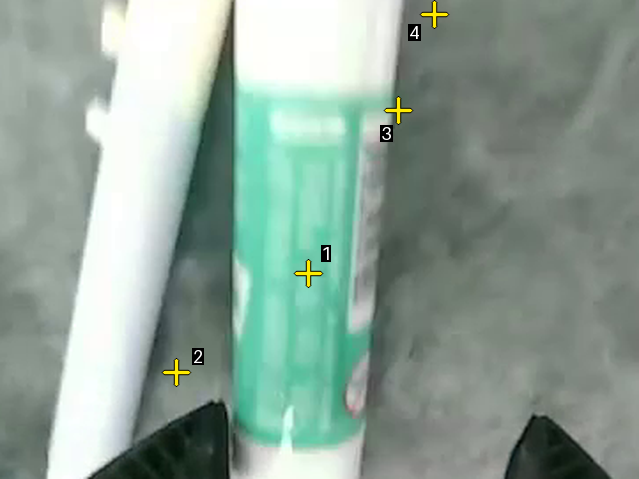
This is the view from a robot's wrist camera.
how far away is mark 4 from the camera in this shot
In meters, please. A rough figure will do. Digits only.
0.11
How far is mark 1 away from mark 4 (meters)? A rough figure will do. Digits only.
0.04
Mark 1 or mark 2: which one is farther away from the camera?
mark 2
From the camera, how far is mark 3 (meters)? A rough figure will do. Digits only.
0.12
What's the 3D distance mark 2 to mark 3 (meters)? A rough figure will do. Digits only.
0.06
